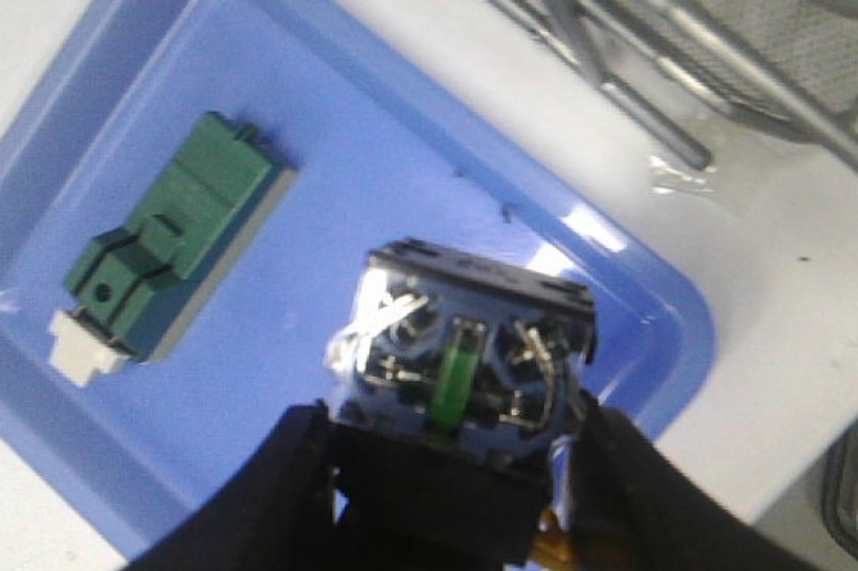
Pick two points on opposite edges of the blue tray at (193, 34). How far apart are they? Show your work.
Physical size ≈ 26.7 cm
Edge pixels: (118, 546), (463, 107)
Apparent size = √((463 − 118)² + (546 − 107)²) = 558 px
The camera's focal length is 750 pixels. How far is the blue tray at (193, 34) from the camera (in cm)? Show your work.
Depth = focal length × physical size ÷ apparent size = 750 × 26.7 ÷ 558 = 35.9 cm
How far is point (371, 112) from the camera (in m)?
0.356
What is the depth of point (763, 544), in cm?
8.0
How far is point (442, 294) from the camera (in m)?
0.111
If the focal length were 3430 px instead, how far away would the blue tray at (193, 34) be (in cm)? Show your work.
Depth = focal length × physical size ÷ apparent size = 3430 × 26.7 ÷ 558 = 164.1 cm
